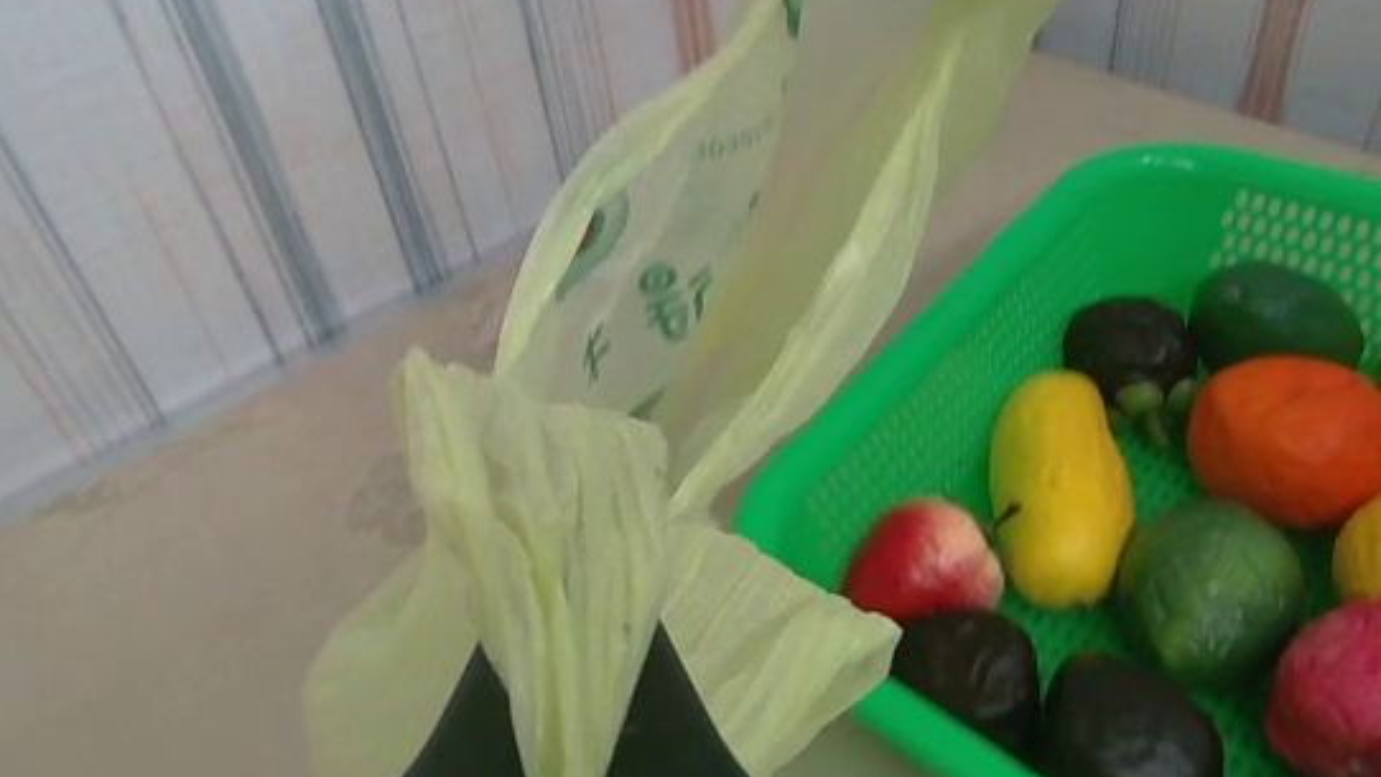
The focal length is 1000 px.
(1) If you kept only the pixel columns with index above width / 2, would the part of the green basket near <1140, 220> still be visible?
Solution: Yes
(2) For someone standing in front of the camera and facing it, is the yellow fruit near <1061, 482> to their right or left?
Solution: Left
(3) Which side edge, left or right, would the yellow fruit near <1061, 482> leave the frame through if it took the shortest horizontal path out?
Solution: Right
